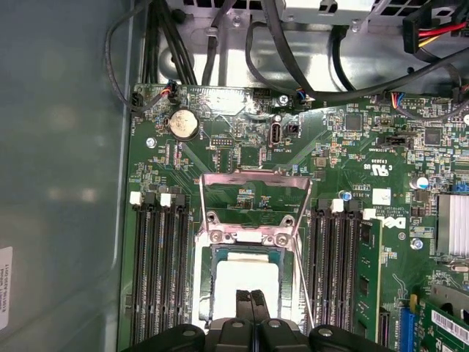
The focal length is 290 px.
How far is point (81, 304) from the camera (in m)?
0.162
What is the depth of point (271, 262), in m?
0.201
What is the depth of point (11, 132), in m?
0.105
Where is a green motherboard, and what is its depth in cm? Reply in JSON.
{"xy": [377, 168], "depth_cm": 20.8}
